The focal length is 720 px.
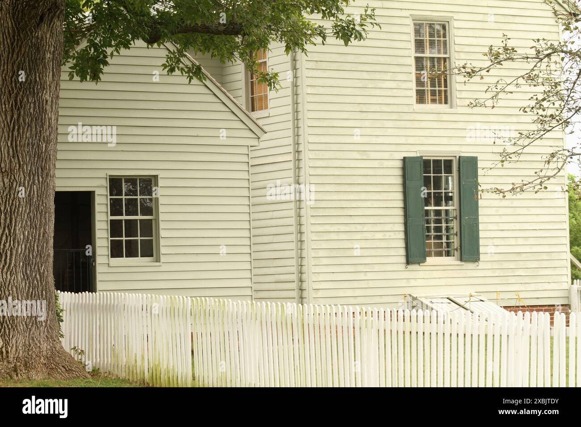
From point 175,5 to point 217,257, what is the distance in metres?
4.88

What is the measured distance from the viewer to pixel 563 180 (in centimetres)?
1758

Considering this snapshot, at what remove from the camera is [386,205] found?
53.7 ft

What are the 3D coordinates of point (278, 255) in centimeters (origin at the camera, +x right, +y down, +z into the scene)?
(-28, 94, 1614)

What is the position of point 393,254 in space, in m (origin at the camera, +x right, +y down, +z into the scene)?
(2.34, 0.94, 16.30)

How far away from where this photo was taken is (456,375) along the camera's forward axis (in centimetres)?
823

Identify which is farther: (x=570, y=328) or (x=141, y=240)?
(x=141, y=240)

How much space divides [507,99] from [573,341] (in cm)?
1096

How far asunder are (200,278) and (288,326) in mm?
5060

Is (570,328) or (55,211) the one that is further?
(55,211)

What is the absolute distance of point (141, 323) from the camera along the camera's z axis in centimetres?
1117

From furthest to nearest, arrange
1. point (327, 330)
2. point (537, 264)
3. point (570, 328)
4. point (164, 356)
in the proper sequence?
point (537, 264) → point (164, 356) → point (327, 330) → point (570, 328)

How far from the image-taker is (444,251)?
16844 mm

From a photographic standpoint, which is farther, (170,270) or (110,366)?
(170,270)

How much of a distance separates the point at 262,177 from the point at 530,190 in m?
6.48

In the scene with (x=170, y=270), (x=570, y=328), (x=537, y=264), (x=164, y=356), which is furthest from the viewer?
(x=537, y=264)

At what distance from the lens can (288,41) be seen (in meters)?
13.3

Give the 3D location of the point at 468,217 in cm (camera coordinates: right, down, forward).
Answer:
(414, 10, 1669)

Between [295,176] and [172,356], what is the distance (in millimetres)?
6252

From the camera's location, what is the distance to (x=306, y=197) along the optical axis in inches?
620

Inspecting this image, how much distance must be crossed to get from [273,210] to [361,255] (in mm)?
2231

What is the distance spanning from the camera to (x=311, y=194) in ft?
51.9

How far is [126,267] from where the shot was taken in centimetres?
1379
